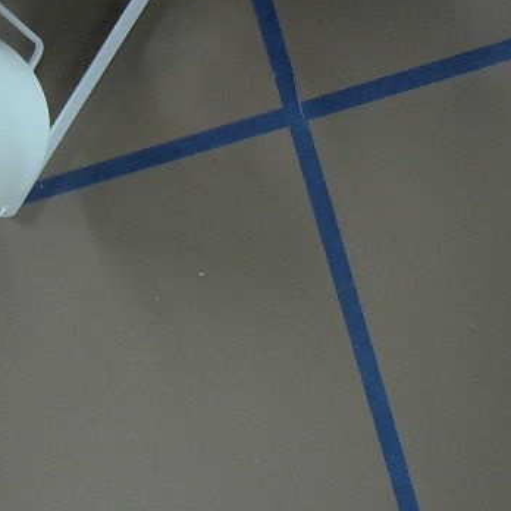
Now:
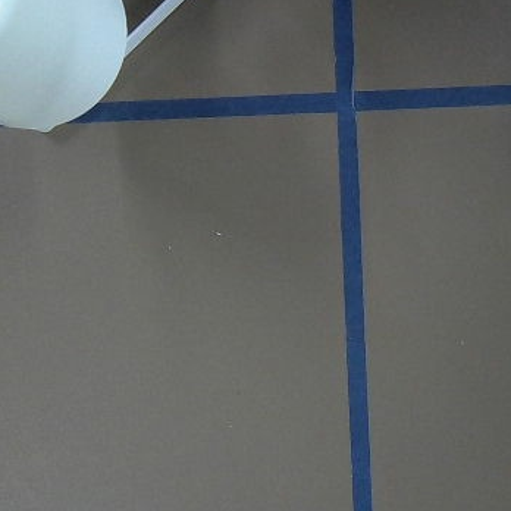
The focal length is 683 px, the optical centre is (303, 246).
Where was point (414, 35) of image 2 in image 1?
[347, 31]
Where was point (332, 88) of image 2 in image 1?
[278, 104]
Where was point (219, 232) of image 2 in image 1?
[202, 273]
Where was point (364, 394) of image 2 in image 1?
[386, 400]
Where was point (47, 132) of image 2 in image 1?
[12, 217]
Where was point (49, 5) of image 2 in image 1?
out of view
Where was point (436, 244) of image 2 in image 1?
[421, 232]
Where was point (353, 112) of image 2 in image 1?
[304, 122]
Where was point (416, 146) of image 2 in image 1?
[375, 139]
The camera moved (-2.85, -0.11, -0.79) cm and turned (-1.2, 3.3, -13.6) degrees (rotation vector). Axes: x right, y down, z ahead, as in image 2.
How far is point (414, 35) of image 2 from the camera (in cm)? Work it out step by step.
Same point in image 1: (347, 31)
Lens distortion: small
With the camera's turn undone = (347, 31) rotated by (1.2, -3.3, 13.6) degrees = (359, 28)
Disparity in x = 359 - 414 = -55 px
Pixels from centre = 359 - 303 = 56 px
Depth = (focal length × move right - pixels from centre × move ahead) / disparity = (683 × (-2.85) - 56 × (-0.79)) / (-55) = (-1946.55 - (-44.24)) / (-55) = -1902.31 / (-55) = 34.6 cm
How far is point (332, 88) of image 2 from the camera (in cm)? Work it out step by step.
Same point in image 1: (278, 104)
Lens distortion: small
With the camera's turn undone = (278, 104) rotated by (1.2, -3.3, 13.6) degrees = (275, 82)
Disparity in x = 275 - 332 = -57 px
Pixels from centre = 275 - 303 = -28 px
Depth = (focal length × move right - pixels from centre × move ahead) / disparity = (683 × (-2.85) - (-28) × (-0.79)) / (-57) = (-1946.55 - 22.12) / (-57) = -1968.67 / (-57) = 34.5 cm
